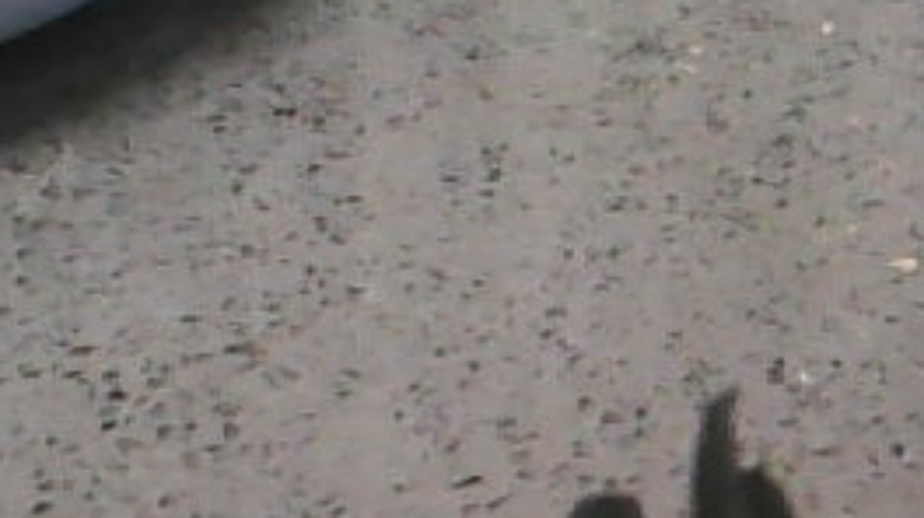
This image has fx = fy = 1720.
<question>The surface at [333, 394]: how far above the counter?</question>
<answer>Its height is 0.000 meters.</answer>
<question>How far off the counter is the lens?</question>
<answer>It's 0.144 meters up.</answer>
